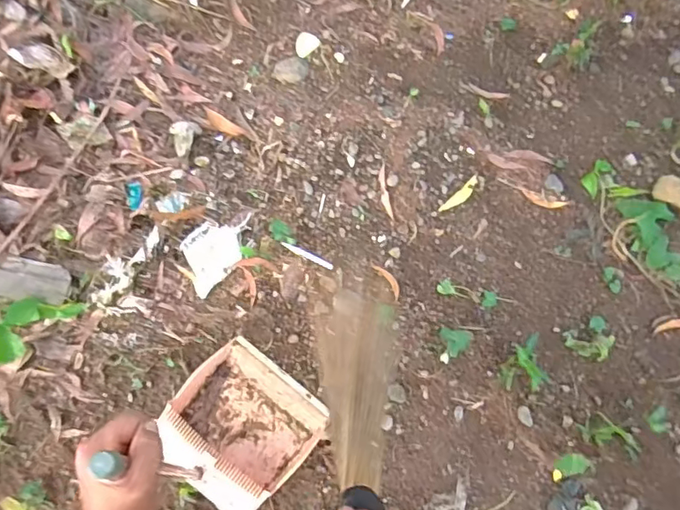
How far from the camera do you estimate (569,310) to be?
1164mm

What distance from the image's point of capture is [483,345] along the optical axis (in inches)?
44.45

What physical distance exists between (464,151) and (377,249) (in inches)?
12.65

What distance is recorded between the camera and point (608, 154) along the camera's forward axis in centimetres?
128.7

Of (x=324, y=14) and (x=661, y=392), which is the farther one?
(x=324, y=14)

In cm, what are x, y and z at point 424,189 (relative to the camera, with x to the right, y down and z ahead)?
(19.5, -15.2, 123.0)

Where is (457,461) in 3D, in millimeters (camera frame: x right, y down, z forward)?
(235, 414, 1070)

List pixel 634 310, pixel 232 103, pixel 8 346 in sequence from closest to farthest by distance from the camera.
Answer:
pixel 8 346 < pixel 634 310 < pixel 232 103

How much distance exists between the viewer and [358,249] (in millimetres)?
1198

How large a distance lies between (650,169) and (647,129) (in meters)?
0.106

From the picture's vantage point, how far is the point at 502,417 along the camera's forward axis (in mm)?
1083

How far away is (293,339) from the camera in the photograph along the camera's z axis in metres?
1.136

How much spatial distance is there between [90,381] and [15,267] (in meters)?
0.290

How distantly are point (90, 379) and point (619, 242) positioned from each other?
118.9 centimetres

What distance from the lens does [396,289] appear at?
3.824ft

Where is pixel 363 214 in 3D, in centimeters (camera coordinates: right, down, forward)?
(5.4, -9.3, 122.2)

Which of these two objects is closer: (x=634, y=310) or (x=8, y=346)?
(x=8, y=346)

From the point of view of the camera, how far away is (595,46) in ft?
4.362

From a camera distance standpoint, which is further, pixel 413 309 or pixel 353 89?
pixel 353 89

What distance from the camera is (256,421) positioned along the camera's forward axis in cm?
108.6

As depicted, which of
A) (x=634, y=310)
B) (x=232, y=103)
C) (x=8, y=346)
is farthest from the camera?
(x=232, y=103)

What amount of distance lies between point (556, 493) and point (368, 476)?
0.691 meters

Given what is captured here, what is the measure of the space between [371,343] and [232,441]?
34.6 centimetres
